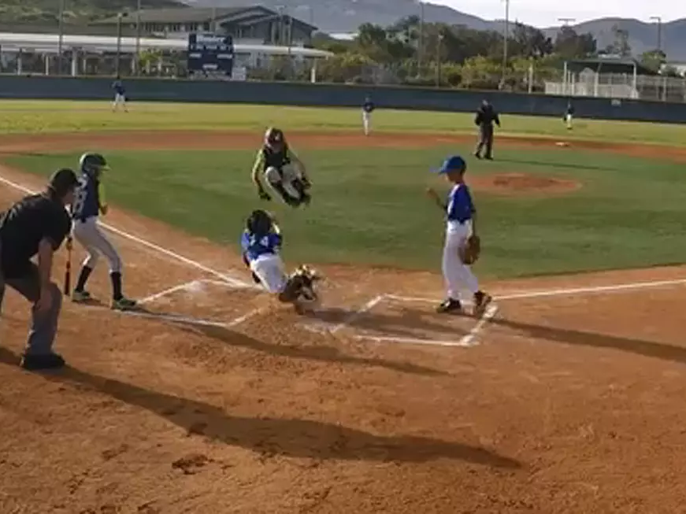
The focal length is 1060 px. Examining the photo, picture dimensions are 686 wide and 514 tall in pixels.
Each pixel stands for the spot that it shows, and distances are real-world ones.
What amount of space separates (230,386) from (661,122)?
55.0m

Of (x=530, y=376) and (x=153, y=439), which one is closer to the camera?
(x=153, y=439)

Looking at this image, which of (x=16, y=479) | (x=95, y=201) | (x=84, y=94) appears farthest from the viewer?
(x=84, y=94)

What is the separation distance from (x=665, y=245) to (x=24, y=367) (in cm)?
1182

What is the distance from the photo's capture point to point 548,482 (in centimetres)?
745

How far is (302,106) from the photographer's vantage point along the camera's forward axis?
211ft

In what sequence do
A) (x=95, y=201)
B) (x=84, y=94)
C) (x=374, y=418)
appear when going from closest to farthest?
(x=374, y=418)
(x=95, y=201)
(x=84, y=94)

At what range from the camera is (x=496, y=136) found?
146ft

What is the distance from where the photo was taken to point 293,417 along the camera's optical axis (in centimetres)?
872

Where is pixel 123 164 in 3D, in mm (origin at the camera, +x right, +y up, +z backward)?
(-5939, 2491, -28657)

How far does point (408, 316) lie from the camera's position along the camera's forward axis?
12.5 meters

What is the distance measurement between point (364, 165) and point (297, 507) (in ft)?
77.1

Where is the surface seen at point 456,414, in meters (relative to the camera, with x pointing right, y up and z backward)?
(0.96, -1.33, -8.91)

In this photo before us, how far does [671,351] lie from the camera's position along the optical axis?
441 inches

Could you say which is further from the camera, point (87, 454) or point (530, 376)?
point (530, 376)

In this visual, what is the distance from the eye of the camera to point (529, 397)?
371 inches

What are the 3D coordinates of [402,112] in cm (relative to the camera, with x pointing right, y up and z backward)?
(350, 859, -6269)

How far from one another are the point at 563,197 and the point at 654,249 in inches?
257

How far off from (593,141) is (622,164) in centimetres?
1080

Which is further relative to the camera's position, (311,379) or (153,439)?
(311,379)

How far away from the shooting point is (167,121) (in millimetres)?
48189

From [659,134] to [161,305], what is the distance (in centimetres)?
4172

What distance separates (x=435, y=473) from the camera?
24.7 feet
